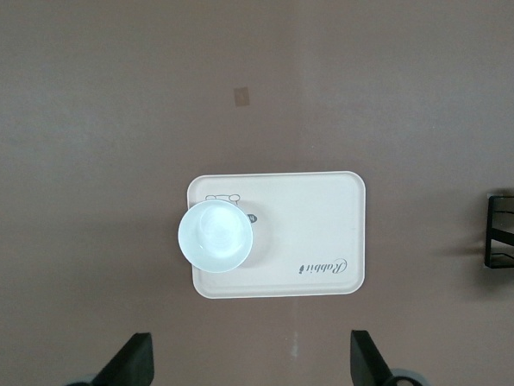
[request] Let me know the depth of the tray at <307, 216>. Give it in millimetres. Tell me briefly.
[reply] It's roughly 585 millimeters from the lens.
[request] So is the tray at <307, 216> left of the fingers, or right of them? Tell me briefly.
[reply] right
